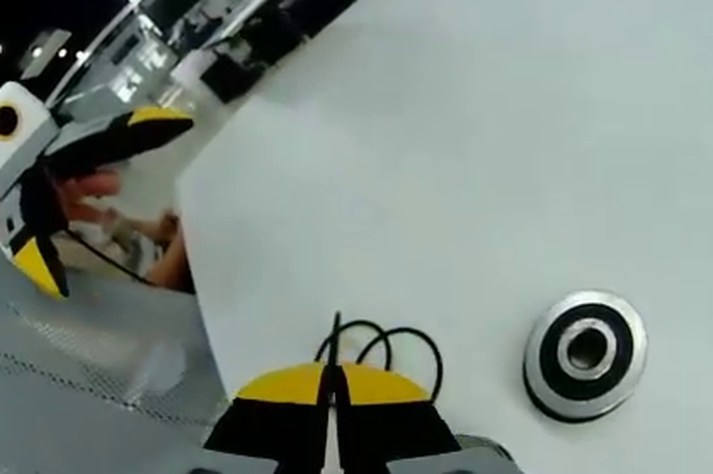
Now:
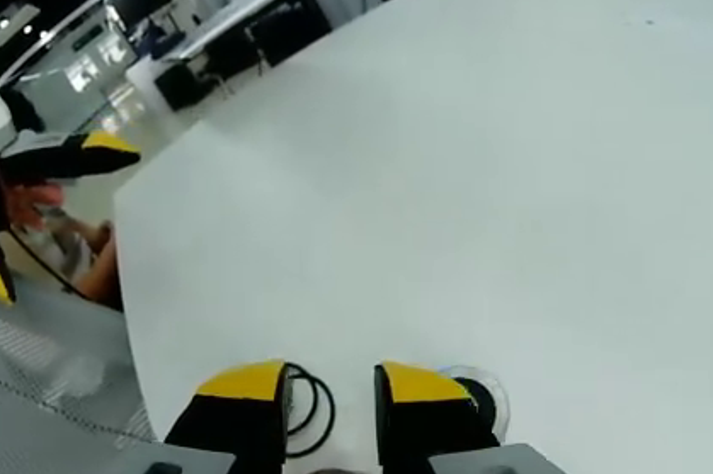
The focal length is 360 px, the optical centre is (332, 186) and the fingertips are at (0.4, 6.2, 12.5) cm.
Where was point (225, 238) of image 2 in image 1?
[295, 201]
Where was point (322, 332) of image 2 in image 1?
[412, 281]
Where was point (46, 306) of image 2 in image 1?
[110, 296]
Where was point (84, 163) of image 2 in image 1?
[133, 143]
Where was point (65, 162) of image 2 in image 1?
[113, 147]
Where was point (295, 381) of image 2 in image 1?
[389, 337]
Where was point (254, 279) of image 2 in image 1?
[331, 238]
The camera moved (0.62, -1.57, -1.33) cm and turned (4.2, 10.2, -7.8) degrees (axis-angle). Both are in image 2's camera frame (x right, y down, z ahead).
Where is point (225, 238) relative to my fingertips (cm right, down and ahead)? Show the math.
Match in image 1: (295, 201)
Lens distortion: too large to triangulate
Estimated depth ~ 27.4 cm
Right of the camera ~ -8.5 cm
Down from the camera ~ 4.1 cm
Offset = (right, down, depth) - fingertips = (-8.5, 4.1, 27.4) - (0.4, 6.2, 12.5) = (-8.9, -2.1, 14.9) cm
Between the fingers? no
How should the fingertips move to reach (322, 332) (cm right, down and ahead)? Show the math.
Match in image 1: (412, 281)
Lens distortion: too large to triangulate
Estimated depth ~ 17.9 cm
Right of the camera ~ -0.5 cm
Down from the camera ~ 7.7 cm
Offset = (right, down, depth) - fingertips = (-0.5, 7.7, 17.9) - (0.4, 6.2, 12.5) = (-0.9, 1.5, 5.4) cm
Between the fingers? no
